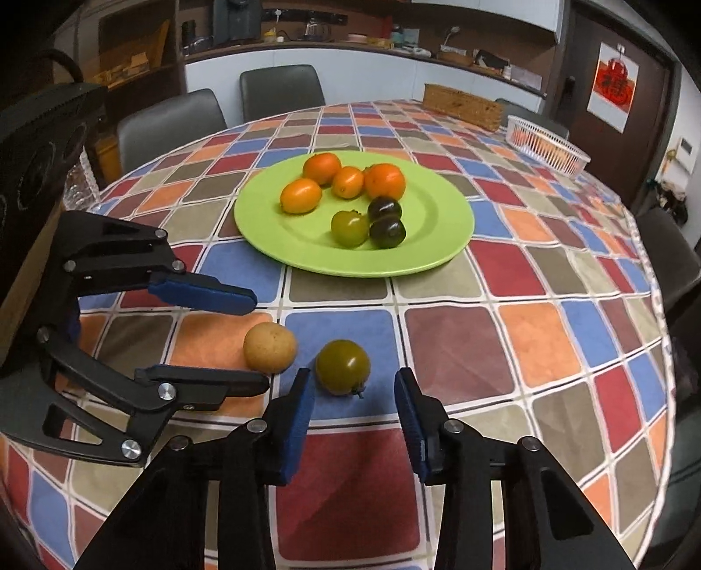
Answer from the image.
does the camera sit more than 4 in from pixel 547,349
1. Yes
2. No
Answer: 1
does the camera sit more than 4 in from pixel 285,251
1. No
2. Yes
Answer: 2
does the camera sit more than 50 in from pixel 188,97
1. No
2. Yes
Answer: 1
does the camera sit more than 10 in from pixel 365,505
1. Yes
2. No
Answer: 2
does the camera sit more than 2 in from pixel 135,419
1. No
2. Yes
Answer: 2
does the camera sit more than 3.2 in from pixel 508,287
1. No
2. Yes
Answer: 2
